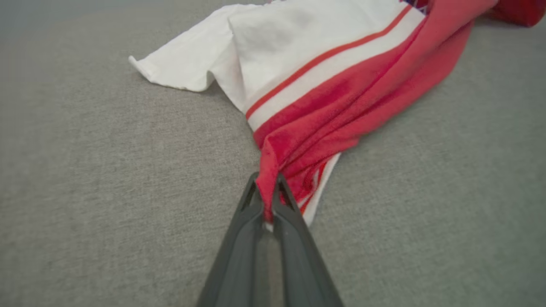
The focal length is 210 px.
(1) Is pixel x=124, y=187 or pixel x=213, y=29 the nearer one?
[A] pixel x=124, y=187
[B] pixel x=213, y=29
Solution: A
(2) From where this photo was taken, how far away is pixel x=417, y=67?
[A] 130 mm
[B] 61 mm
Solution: A
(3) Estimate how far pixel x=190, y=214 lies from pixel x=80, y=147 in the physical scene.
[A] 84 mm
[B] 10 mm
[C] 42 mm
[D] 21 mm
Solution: A
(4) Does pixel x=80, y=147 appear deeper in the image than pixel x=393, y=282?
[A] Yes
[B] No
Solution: A
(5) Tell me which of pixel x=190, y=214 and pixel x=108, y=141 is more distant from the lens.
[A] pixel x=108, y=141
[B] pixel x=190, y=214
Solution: A
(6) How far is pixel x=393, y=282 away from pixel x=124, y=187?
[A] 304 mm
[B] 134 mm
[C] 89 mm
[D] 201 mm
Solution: B
